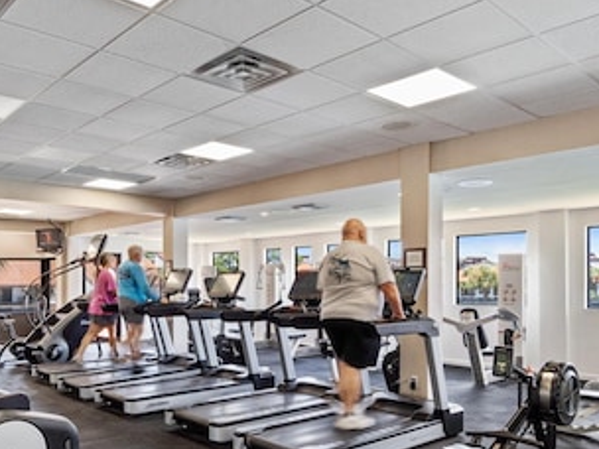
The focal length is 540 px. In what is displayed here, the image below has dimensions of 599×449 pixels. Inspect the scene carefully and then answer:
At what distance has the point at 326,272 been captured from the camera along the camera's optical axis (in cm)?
445

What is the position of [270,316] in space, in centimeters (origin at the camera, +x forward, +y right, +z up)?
(525, -30, -91)

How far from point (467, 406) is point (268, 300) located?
18.3 feet

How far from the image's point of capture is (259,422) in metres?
4.43

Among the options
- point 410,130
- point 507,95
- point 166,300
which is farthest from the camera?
point 166,300

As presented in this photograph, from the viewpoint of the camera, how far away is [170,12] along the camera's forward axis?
3234mm

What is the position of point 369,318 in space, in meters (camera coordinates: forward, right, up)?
(4.26, 0.52, -0.75)

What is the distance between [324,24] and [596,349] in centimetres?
674

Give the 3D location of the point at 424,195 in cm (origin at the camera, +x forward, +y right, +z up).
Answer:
(618, 132, 28)

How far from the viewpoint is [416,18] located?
3.47 meters

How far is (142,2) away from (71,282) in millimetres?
11992

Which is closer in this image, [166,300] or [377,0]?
[377,0]

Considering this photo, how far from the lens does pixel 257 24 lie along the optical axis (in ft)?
11.3

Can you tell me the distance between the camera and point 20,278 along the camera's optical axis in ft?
42.1

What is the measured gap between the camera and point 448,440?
15.1 ft

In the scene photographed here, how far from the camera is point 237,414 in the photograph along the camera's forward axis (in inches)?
178

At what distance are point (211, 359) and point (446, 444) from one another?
316 cm

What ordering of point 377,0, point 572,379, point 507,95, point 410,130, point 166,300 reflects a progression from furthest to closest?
1. point 166,300
2. point 410,130
3. point 507,95
4. point 572,379
5. point 377,0

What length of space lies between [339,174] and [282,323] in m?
2.78

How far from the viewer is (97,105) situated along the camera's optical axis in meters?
4.75

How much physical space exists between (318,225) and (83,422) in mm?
7407

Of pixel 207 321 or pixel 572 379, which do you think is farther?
pixel 207 321

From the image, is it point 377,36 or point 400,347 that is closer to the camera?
point 377,36
